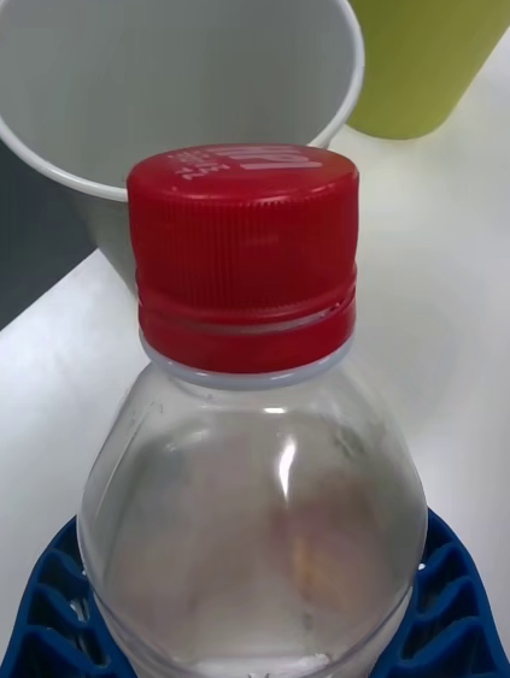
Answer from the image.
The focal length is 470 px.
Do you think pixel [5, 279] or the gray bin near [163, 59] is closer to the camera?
gray bin near [163, 59]
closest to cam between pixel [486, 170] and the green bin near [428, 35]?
green bin near [428, 35]
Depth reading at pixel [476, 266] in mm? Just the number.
474
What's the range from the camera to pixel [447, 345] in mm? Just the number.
443
